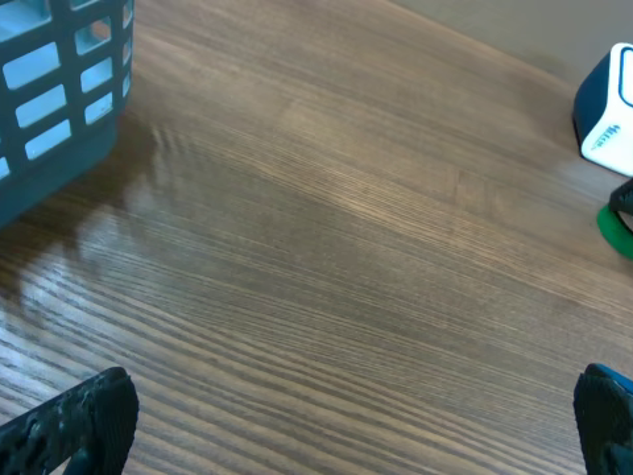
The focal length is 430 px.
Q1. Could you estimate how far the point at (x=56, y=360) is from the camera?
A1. 21.8 cm

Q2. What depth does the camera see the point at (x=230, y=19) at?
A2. 42.8 cm

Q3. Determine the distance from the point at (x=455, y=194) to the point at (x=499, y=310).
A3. 11.0 cm

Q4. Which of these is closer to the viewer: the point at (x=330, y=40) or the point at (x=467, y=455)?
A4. the point at (x=467, y=455)

